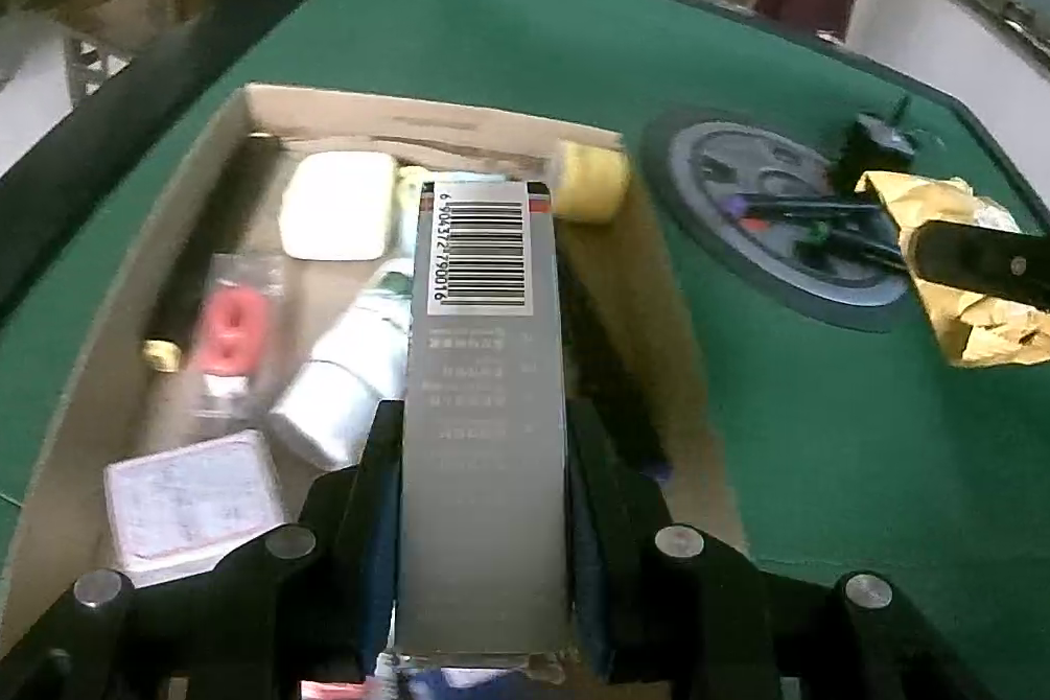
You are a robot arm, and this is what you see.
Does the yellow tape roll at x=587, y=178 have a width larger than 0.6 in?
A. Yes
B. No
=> A
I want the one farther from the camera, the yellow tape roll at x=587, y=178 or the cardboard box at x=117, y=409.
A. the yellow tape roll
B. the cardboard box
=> A
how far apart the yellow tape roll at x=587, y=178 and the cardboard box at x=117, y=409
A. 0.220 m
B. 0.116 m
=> A
